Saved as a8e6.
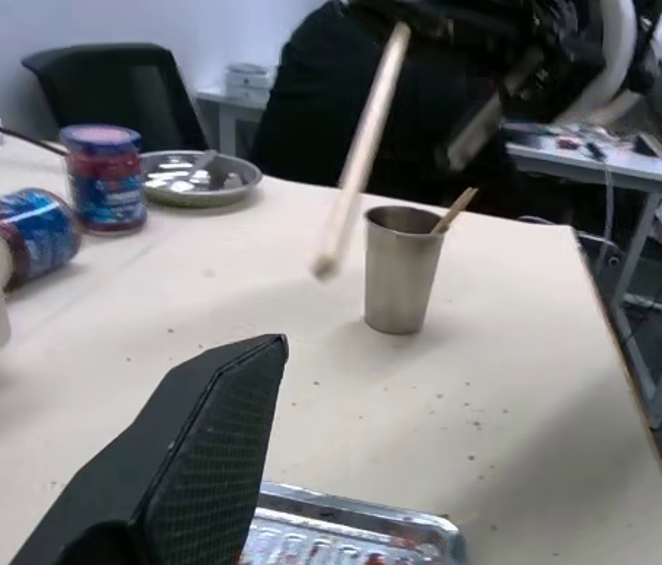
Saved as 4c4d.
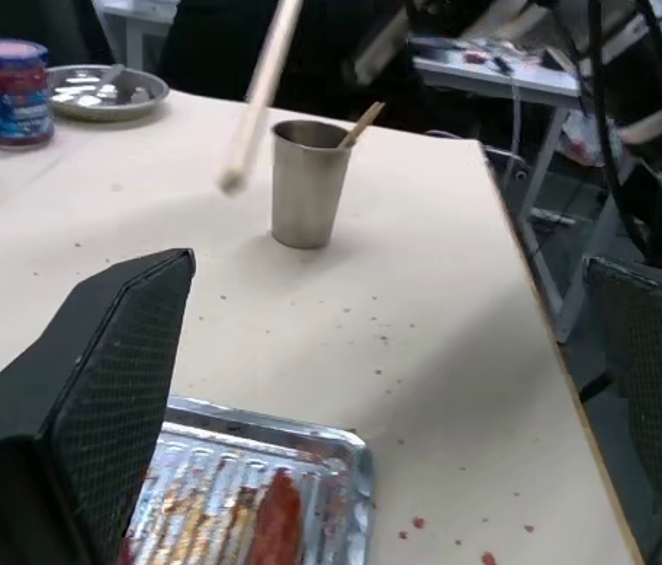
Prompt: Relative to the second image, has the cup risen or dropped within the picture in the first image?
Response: Dropped

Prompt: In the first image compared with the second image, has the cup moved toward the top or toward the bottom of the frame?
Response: Toward the bottom

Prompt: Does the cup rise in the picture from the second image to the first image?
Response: No

